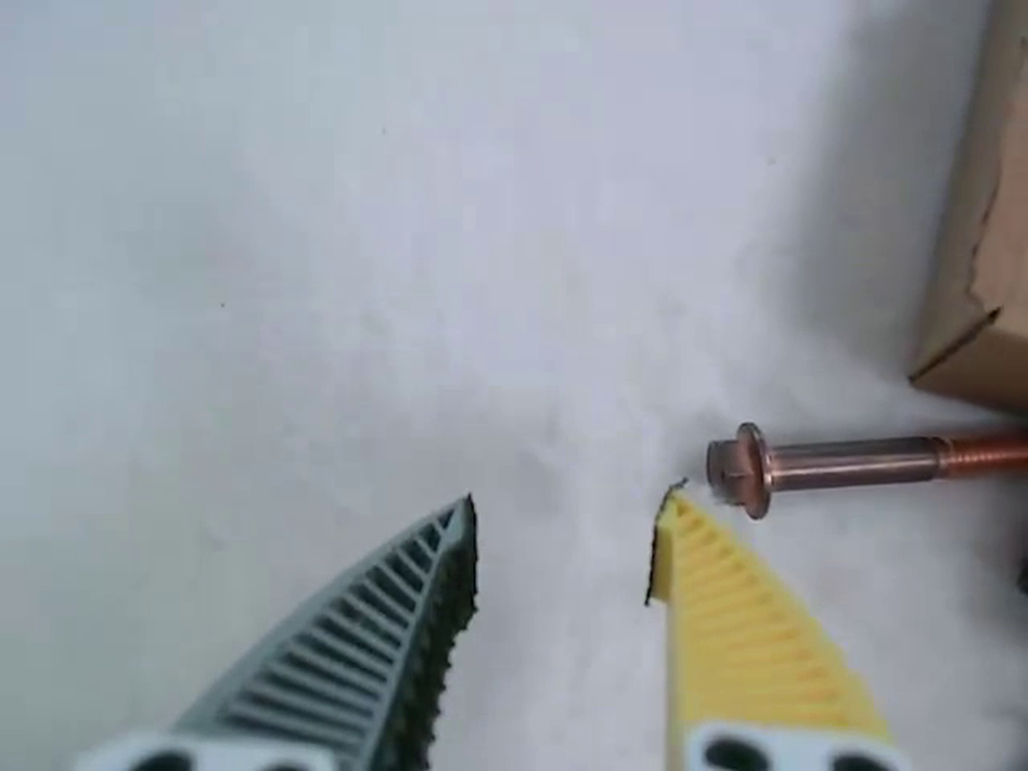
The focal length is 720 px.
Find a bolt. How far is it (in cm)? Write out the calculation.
Location: (852, 466)
Edge pixels: (705, 470), (977, 476)
Apparent size = √((977 - 705)² + (476 - 470)²) = 272 px
Actual size ≈ 6.3 cm
Distance = focal length · actual size / apparent size = 720 · 6.3 / 272 = 16.7 cm
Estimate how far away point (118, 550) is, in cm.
18.8
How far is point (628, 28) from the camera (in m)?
0.227
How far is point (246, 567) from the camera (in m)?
0.186
